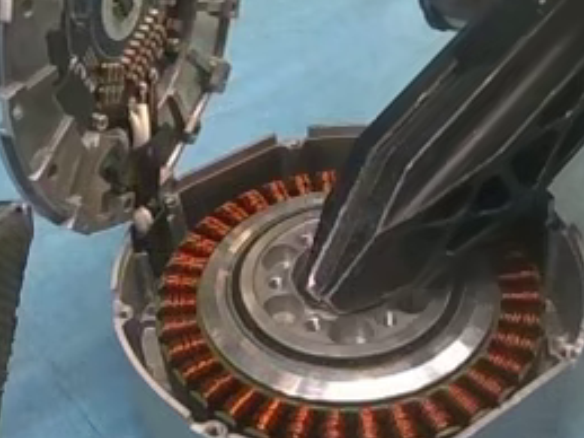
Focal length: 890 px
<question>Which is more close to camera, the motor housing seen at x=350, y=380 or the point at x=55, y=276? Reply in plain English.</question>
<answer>Looking at the motor housing seen at x=350, y=380 and the point at x=55, y=276, what sits nearer the lens is the motor housing seen at x=350, y=380.</answer>
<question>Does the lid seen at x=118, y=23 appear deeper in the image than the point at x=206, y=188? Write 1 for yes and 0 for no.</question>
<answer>0</answer>
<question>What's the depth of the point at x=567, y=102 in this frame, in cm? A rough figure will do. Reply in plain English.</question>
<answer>Relative to the camera, the point at x=567, y=102 sits at a depth of 17 cm.</answer>
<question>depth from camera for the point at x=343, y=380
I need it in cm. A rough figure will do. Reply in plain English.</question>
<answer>Relative to the camera, the point at x=343, y=380 sits at a depth of 17 cm.</answer>
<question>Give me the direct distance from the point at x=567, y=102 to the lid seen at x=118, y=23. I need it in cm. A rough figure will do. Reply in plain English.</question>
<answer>In the real scene, the point at x=567, y=102 and the lid seen at x=118, y=23 are separated by 9 cm, point to point.</answer>
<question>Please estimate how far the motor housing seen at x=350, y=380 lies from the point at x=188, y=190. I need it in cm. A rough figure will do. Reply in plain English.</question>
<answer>The motor housing seen at x=350, y=380 and the point at x=188, y=190 are 6 cm apart.</answer>
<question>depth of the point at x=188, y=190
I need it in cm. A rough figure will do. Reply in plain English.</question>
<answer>From the lens, the point at x=188, y=190 is about 20 cm away.</answer>
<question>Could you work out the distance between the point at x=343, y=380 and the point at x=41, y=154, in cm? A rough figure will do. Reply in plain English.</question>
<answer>The segment joining the point at x=343, y=380 and the point at x=41, y=154 has a length of 7 cm.</answer>
